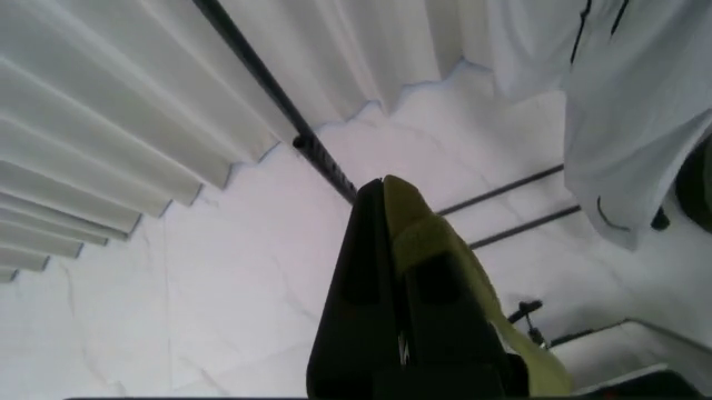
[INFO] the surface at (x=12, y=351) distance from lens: 161 cm.
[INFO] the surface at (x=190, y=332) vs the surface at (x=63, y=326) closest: The surface at (x=190, y=332).
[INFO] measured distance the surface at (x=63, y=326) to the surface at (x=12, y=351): 30 cm.
